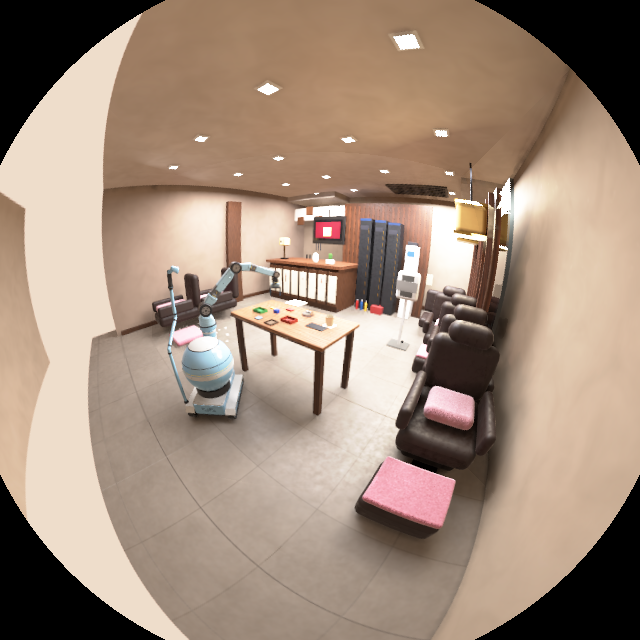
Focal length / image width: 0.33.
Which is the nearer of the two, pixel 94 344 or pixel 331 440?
pixel 331 440

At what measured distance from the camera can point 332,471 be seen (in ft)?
4.592

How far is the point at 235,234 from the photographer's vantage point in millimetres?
4900

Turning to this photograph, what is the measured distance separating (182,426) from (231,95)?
3179 mm

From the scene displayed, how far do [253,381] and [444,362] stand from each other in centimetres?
211.5

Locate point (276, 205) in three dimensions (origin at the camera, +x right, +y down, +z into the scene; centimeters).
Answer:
(-134.5, -354.0, 588.2)

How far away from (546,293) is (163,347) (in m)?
5.040

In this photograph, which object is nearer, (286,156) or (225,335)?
(286,156)

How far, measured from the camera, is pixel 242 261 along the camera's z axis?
5520 millimetres

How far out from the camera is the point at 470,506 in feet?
2.936

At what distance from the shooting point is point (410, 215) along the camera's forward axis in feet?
13.953

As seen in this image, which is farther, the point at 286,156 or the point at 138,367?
the point at 286,156

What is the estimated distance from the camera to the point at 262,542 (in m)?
0.793

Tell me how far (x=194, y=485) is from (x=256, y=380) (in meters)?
1.501

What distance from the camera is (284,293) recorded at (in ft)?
18.451

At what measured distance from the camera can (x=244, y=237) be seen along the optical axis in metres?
5.340

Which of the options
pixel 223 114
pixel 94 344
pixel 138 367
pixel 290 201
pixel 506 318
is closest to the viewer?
pixel 223 114

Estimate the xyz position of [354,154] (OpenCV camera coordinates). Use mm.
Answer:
(536, -2569, 2603)

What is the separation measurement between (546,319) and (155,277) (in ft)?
19.923

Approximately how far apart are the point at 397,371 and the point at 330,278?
2.611m

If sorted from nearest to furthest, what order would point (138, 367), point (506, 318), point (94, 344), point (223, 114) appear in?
point (223, 114) < point (506, 318) < point (138, 367) < point (94, 344)

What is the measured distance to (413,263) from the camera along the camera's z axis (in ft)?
14.033

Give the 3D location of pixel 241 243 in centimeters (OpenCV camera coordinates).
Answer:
(-214.1, -208.7, 532.1)
